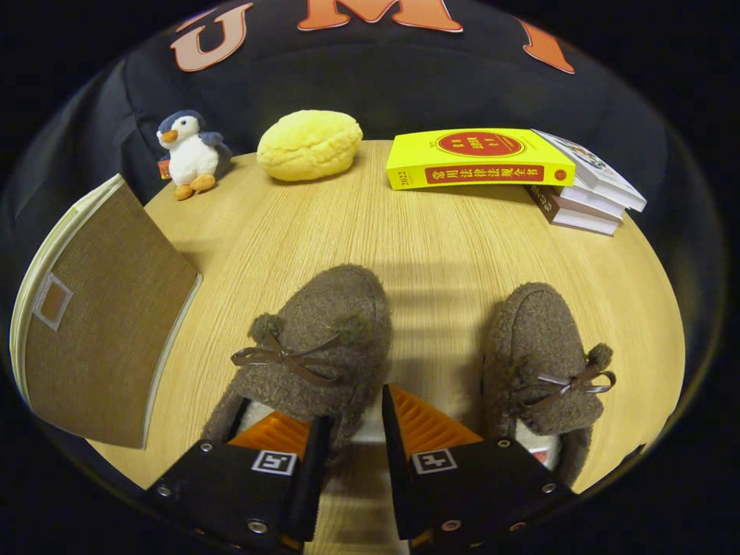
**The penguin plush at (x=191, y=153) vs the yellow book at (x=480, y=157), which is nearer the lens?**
the yellow book

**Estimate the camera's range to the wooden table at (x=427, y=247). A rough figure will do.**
roughly 27 cm

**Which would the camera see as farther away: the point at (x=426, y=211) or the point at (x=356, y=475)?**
the point at (x=426, y=211)

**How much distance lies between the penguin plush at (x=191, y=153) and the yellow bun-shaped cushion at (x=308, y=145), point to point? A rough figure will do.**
roughly 27 cm

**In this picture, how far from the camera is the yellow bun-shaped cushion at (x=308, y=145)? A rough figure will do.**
roughly 31 cm

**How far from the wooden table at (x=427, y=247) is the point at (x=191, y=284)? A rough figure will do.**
roughly 28 cm

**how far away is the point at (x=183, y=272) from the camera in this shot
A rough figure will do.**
roughly 23 cm

